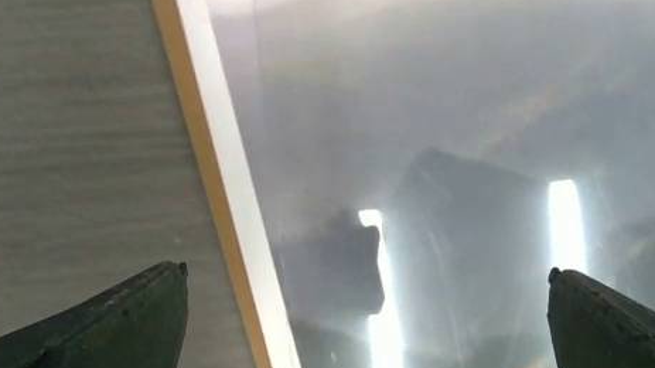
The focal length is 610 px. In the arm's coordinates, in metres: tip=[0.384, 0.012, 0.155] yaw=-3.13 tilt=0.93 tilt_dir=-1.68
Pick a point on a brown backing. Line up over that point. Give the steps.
Brown backing: pixel (201, 140)
Where the gripper would land: (325, 254)
Error right in the image ~ -0.056 m
Error up in the image ~ 0.051 m
Image right, in the arm's axes = (cos(yaw), sin(yaw)) = (cos(-3.13), sin(-3.13)) = (-1.000, -0.012)
Image up, in the arm's axes = (-sin(yaw), cos(yaw)) = (0.012, -1.000)
Move = error right * image right + error up * image up = -0.056 * (-1.000, -0.012) + 0.051 * (0.012, -1.000) = (0.057, -0.050) m
Target = tip + move = (0.384, 0.012) + (0.057, -0.050) = (0.441, -0.038) m
Length of the move = sqrt(0.057**2 + (-0.050)**2) = 0.076 m
Already lined up (within 0.02 m)? 0.076 >= 0.02, so no
